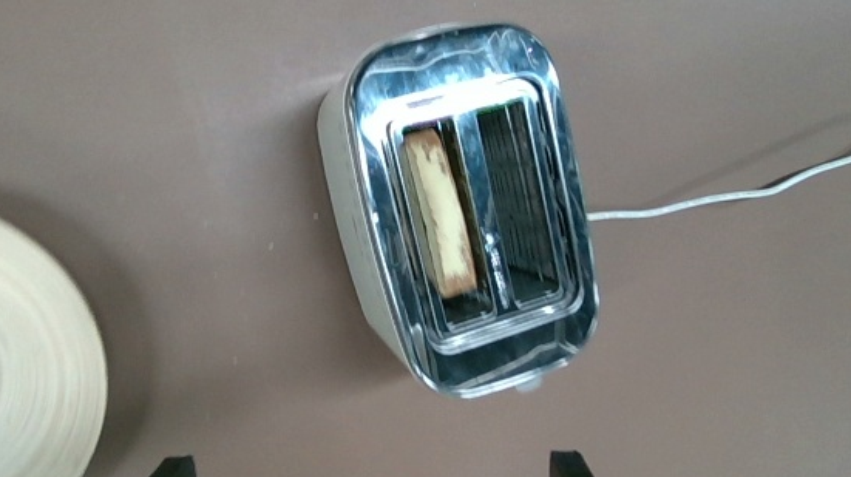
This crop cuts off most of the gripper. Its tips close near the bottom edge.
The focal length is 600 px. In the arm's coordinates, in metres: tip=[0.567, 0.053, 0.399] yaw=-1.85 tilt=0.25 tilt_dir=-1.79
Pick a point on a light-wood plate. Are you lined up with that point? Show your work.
Light-wood plate: at (11, 358)
Spot straight below the gripper: (292, 269)
Gap right in the image ≈ -0.220 m
Gap up in the image ≈ -0.055 m
Image right, in the arm's axes = (cos(yaw), sin(yaw)) = (cos(-1.85), sin(-1.85)) = (-0.276, -0.961)
Image up, in the arm's axes = (-sin(yaw), cos(yaw)) = (0.961, -0.276)
Move = gap right · image right + gap up · image up = -0.220 · (-0.276, -0.961) + (-0.055) · (0.961, -0.276) = (0.008, 0.227) m
Goal = tip + move = (0.567, 0.053) + (0.008, 0.227) = (0.575, 0.280) m
Distance to move = √(0.008² + 0.227²) = 0.227 m
Lined up (within 0.02 m)? 0.227 ≥ 0.02, so no
